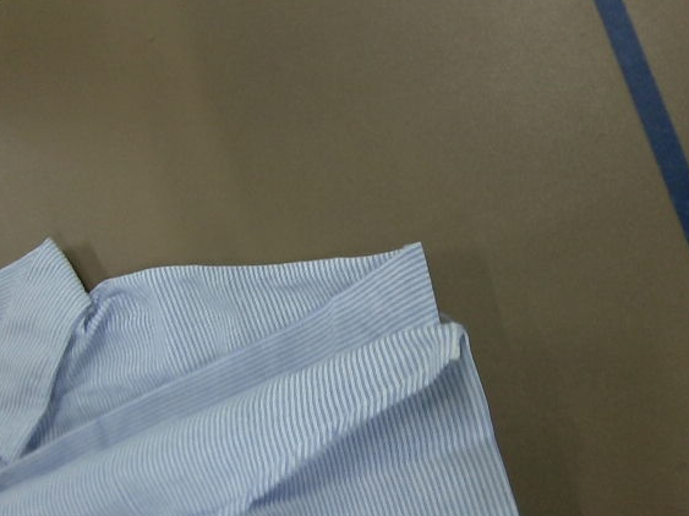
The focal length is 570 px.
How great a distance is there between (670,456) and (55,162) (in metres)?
0.336

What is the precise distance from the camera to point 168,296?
28.7cm

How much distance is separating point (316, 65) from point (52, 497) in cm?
24.9

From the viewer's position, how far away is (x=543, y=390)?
0.229 m

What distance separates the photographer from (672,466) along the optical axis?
0.697 feet

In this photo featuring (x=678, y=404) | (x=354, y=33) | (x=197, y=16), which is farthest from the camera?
(x=197, y=16)

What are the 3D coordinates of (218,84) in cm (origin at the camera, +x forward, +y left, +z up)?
(29.5, 6.6, 9.0)

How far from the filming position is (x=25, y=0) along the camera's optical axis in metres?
0.347

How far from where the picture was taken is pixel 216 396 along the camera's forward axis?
27.3 centimetres

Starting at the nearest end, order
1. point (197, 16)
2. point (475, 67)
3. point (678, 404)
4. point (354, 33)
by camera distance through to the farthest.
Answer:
point (678, 404) → point (475, 67) → point (354, 33) → point (197, 16)

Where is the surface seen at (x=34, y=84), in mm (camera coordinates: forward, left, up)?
(337, 185, 103)

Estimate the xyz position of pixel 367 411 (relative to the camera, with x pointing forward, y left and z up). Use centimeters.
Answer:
(22.9, -0.9, -6.2)

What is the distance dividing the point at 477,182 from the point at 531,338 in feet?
0.228

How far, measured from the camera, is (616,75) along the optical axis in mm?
232

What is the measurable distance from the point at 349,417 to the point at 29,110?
26.5 centimetres

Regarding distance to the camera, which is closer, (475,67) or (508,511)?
(508,511)

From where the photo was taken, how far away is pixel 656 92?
227 mm

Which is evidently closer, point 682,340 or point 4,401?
point 682,340

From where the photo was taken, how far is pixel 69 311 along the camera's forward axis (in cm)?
30.2

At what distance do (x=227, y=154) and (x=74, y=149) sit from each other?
0.328 ft

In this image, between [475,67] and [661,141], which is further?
[475,67]

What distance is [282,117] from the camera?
0.921 feet

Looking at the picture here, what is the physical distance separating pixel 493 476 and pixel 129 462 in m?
0.163
